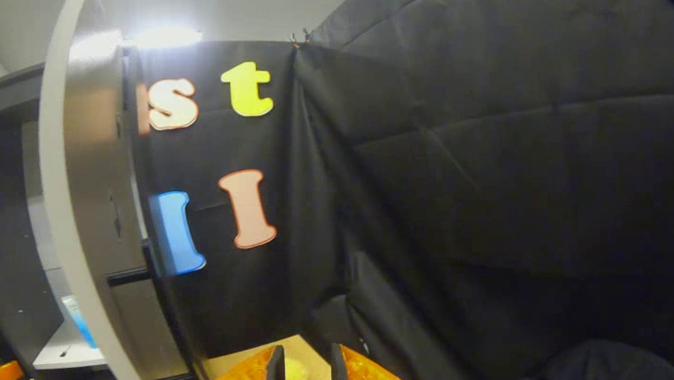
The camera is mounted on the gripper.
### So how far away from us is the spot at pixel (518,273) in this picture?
574 mm

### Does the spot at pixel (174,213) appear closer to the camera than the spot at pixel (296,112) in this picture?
yes

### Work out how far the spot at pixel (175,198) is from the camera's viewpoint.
890 mm

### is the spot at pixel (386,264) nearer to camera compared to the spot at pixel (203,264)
no

